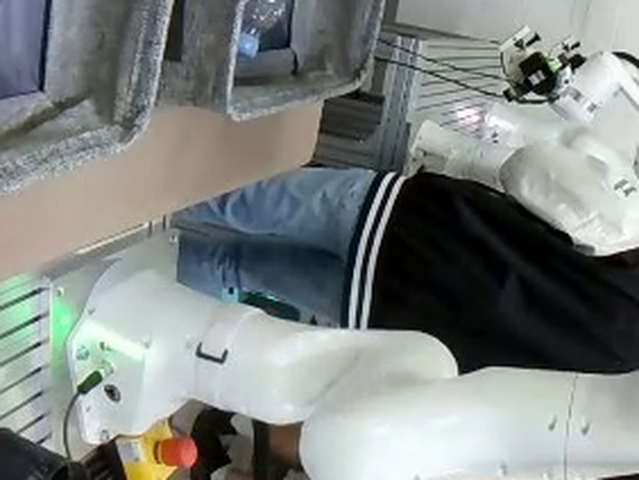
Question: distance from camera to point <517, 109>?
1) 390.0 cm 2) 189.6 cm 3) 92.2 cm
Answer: 2

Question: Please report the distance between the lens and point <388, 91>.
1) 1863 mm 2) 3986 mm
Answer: 1

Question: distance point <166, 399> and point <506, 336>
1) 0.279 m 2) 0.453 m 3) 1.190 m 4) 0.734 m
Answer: 4

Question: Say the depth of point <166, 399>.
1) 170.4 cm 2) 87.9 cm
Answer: 2

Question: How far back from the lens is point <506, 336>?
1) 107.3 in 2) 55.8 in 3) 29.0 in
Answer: 2

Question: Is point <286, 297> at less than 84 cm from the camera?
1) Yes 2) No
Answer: 2

